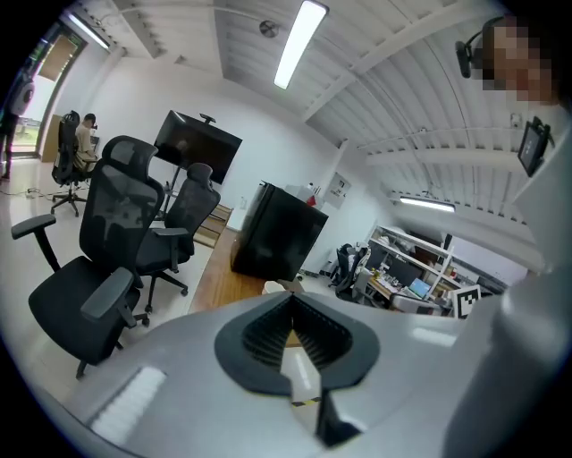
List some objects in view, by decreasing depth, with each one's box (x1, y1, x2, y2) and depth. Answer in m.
black computer monitor: [366, 241, 387, 270]; 3.189 m
black office chair: [328, 243, 351, 287]; 2.594 m
black computer monitor: [387, 259, 423, 286]; 1.958 m
black office chair: [335, 248, 368, 301]; 1.661 m
black flat screen tv: [155, 110, 242, 183]; 1.357 m
black office chair: [137, 163, 221, 312]; 0.719 m
black mini fridge: [231, 182, 328, 281]; 0.667 m

